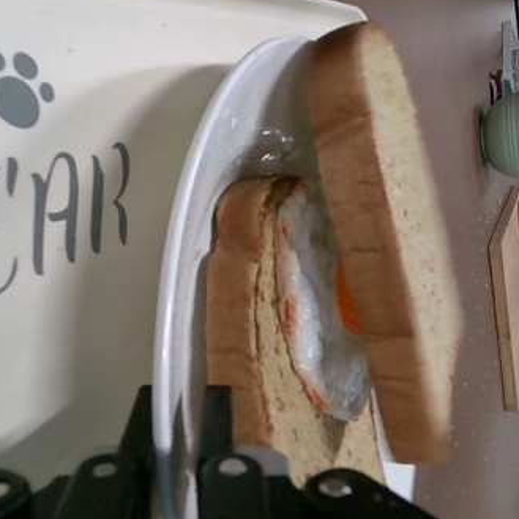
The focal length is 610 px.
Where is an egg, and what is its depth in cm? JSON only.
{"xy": [325, 352], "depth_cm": 19.4}
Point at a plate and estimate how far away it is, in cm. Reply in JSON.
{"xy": [256, 131], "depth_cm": 20.3}
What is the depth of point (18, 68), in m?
0.150
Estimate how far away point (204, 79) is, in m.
0.223
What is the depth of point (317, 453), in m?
0.187
